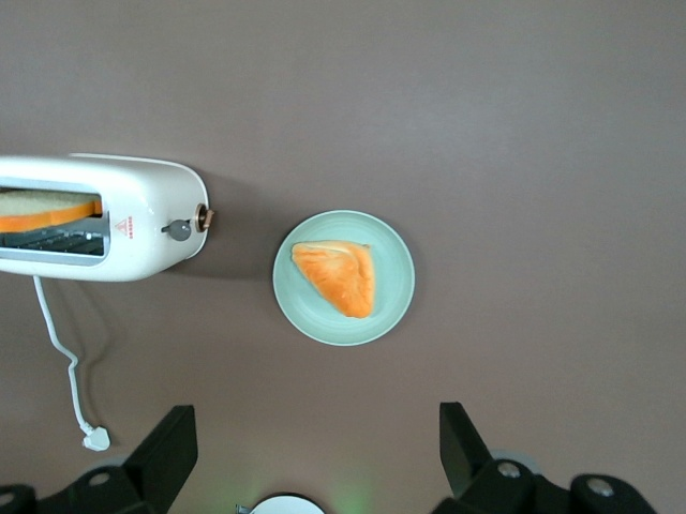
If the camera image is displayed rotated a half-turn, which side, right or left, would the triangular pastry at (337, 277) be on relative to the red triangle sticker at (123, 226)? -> left
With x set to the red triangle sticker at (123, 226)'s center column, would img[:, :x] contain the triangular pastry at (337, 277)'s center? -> no
